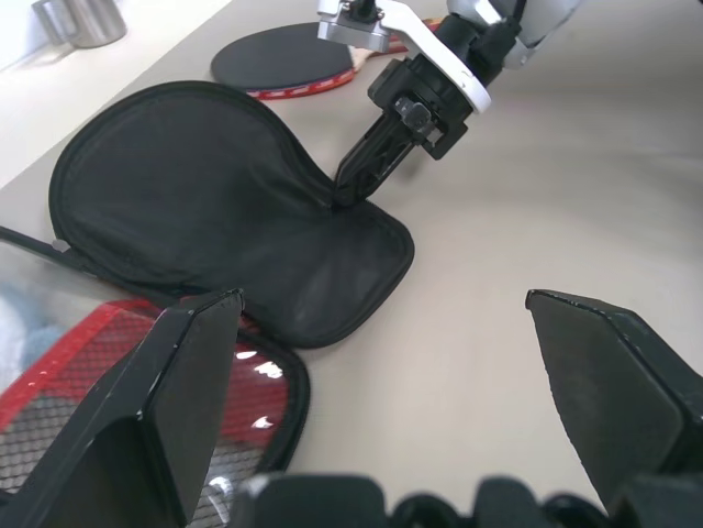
If you stretched a string from the spot at column 74, row 261 straight to the spot at column 404, row 342, how long would it be?
A. 21.4 centimetres
B. 12.5 centimetres
C. 36.5 centimetres
D. 62.2 centimetres
Answer:
A. 21.4 centimetres
I'd like the distance from the camera to the spot at column 312, row 101.
A. 20.4 centimetres
B. 39.0 centimetres
Answer:
B. 39.0 centimetres
In this picture, how far from the camera is the spot at column 74, row 261?
A. 27.1 centimetres
B. 55.1 centimetres
C. 13.4 centimetres
Answer:
A. 27.1 centimetres
What distance is there between the spot at column 312, row 101 and the spot at column 222, row 400?
A. 14.1 centimetres
B. 55.2 centimetres
C. 22.3 centimetres
D. 35.0 centimetres
Answer:
D. 35.0 centimetres
Say which is more distant from the camera: the spot at column 335, row 333 or the spot at column 222, row 400.
A. the spot at column 222, row 400
B. the spot at column 335, row 333
Answer:
B. the spot at column 335, row 333
